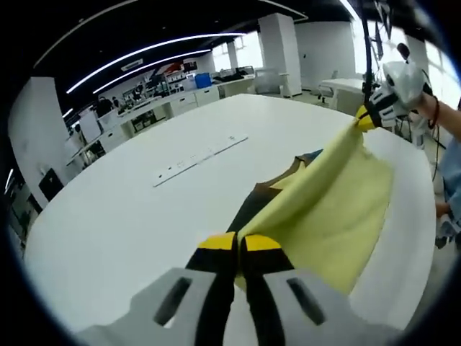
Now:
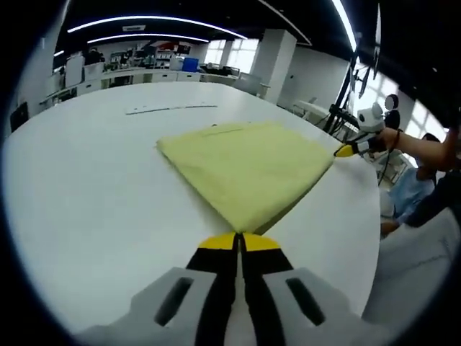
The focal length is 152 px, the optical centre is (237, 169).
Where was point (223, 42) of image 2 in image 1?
[225, 45]
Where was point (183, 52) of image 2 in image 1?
[191, 69]
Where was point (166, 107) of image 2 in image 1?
[193, 163]
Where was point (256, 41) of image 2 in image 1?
[255, 33]
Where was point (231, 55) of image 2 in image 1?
[238, 55]
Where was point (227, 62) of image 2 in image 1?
[237, 63]
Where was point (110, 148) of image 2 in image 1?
[153, 252]
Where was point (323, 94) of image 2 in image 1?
[341, 63]
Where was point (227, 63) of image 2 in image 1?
[239, 64]
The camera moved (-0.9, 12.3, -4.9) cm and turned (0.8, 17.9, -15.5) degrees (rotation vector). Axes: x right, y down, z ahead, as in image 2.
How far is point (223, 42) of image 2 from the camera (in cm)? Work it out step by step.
Same point in image 1: (225, 45)
Lens distortion: too large to triangulate
Depth by eye ≈ 511.8 cm
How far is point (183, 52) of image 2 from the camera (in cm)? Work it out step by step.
Same point in image 1: (191, 69)
Lens distortion: too large to triangulate
Depth by eye ≈ 383.3 cm
